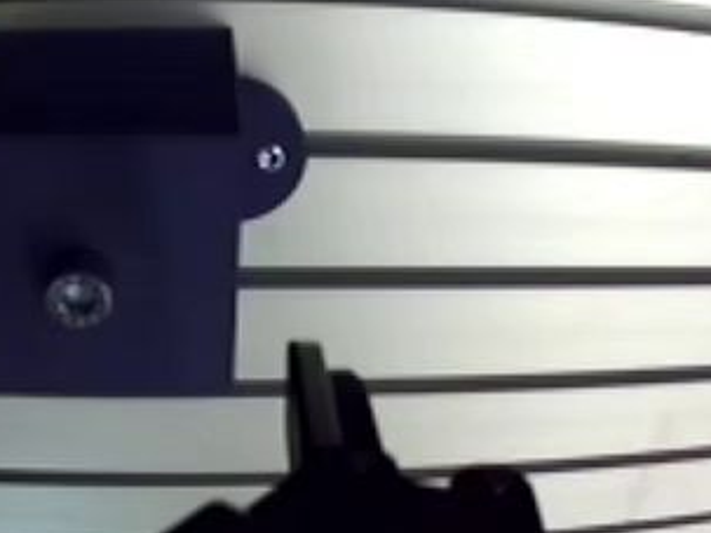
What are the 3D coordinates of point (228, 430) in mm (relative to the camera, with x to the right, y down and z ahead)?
(-48, 63, 338)

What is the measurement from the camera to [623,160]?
29.8 cm

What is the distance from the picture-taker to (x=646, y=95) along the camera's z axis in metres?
0.281

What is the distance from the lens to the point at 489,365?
1.110ft

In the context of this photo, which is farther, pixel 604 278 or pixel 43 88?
pixel 604 278

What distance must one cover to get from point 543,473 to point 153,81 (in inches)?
9.99

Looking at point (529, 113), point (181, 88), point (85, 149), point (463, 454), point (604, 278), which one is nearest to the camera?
point (85, 149)

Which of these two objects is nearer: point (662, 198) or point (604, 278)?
point (662, 198)

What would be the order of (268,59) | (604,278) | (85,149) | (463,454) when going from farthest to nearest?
(463,454) → (604,278) → (268,59) → (85,149)

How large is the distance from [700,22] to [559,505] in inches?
8.88

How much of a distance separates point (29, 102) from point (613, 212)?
199 mm

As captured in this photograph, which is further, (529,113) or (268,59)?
(529,113)

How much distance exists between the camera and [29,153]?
0.612 feet

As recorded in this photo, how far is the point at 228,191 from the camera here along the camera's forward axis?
0.200m

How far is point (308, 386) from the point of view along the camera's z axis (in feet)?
0.484

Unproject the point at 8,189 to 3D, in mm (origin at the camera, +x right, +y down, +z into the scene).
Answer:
(-77, -17, 190)

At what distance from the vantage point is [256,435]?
1.118ft

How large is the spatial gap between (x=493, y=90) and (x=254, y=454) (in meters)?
0.168

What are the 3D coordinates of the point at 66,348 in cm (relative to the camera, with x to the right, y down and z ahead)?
(-7.2, 2.1, 21.7)

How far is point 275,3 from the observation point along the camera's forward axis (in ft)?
0.809

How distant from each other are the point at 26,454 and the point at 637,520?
11.21 inches

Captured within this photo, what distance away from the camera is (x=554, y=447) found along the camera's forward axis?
37.3 cm
